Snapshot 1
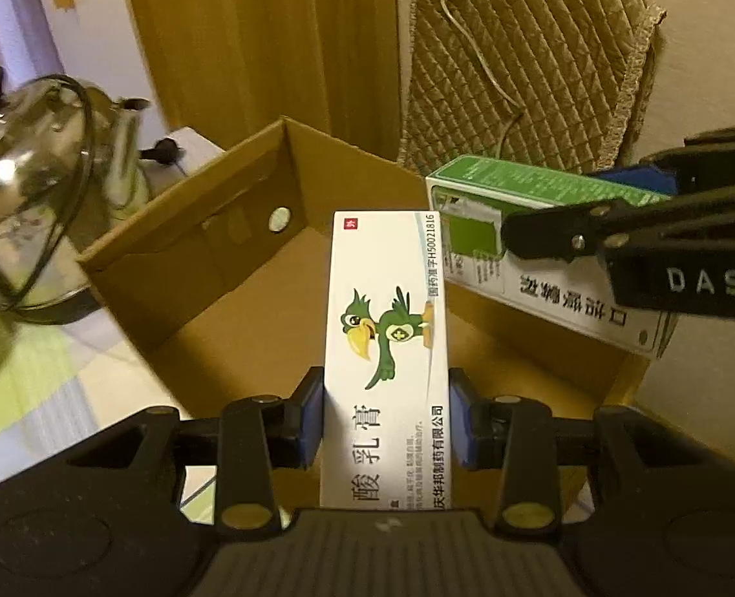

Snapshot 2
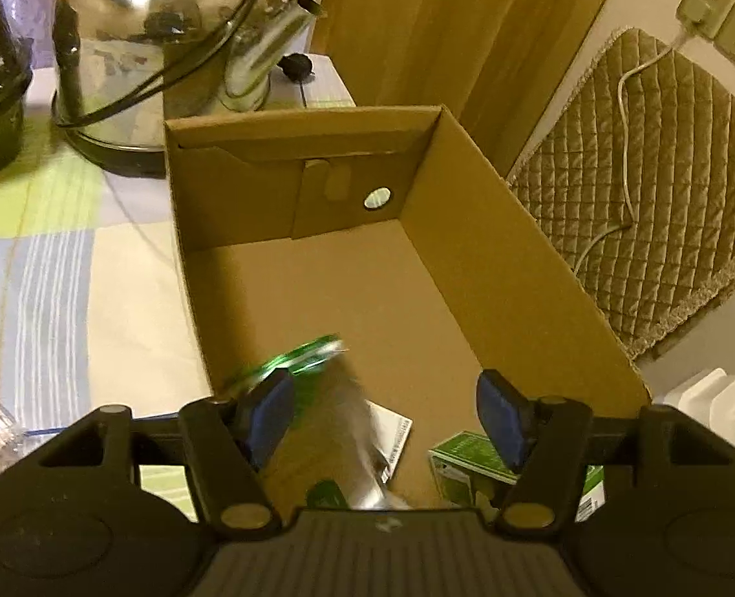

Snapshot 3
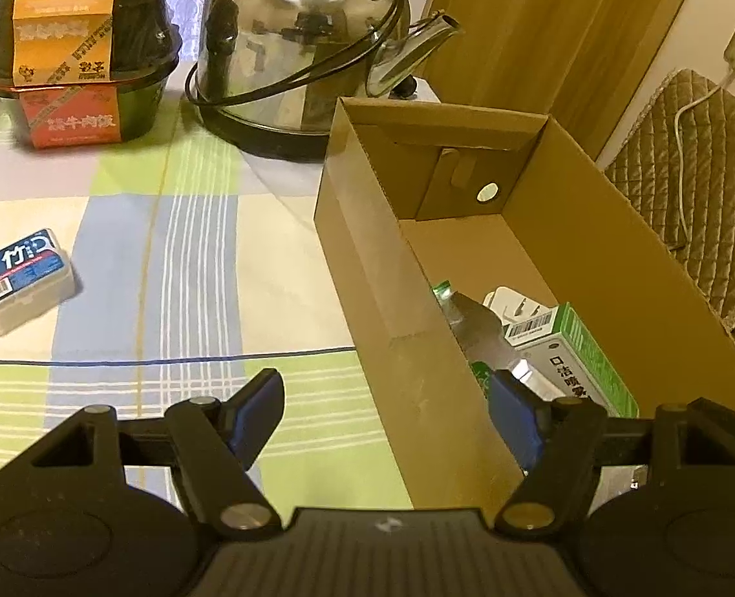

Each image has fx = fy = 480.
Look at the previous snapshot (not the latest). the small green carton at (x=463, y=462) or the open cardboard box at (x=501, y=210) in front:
small green carton
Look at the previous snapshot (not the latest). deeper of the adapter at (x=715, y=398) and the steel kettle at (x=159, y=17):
steel kettle
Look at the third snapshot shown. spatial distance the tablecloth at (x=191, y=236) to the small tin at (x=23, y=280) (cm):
15.1
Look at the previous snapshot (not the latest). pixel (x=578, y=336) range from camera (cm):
27.6
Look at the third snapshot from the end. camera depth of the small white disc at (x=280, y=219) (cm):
45.2
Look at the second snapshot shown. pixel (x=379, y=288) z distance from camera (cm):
40.0
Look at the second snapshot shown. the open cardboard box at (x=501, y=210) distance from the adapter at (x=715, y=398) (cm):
20.1
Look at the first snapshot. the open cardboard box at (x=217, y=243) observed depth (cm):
39.7
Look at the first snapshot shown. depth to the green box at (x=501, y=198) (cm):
15.9
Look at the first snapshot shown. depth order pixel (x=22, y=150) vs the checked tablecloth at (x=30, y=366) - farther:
checked tablecloth at (x=30, y=366)
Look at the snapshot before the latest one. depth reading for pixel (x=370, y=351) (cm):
36.4
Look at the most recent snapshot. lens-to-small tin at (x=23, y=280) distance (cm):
28.5
